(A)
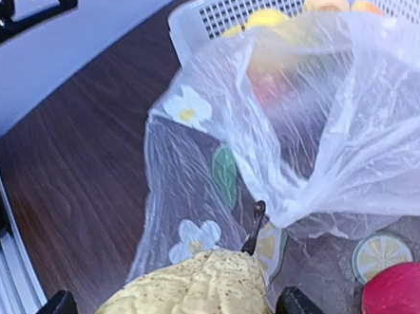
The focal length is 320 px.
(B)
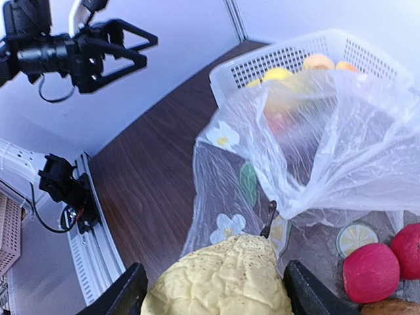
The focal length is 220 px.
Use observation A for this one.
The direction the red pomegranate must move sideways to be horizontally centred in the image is left.
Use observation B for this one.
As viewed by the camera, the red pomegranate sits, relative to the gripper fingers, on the right.
